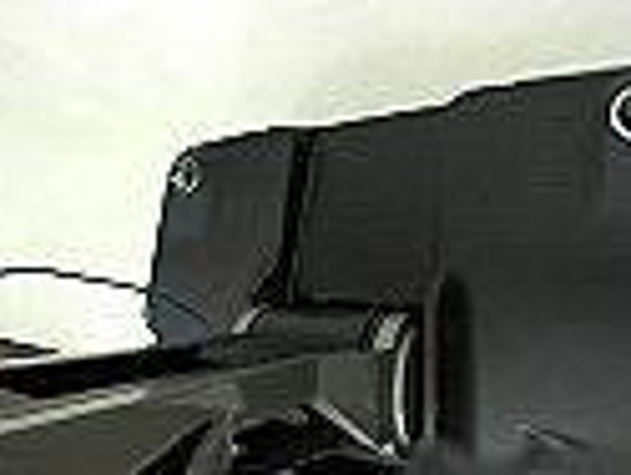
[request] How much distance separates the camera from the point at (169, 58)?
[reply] 43.7 inches.
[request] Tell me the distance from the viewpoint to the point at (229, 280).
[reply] 22.8 inches.
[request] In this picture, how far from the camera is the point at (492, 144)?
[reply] 17.5 inches.
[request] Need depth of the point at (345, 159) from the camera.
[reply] 23.1 inches.
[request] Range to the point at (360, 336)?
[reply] 15.1 inches.
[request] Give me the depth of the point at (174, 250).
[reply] 25.5 inches.
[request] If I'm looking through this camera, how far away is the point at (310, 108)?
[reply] 35.1 inches.
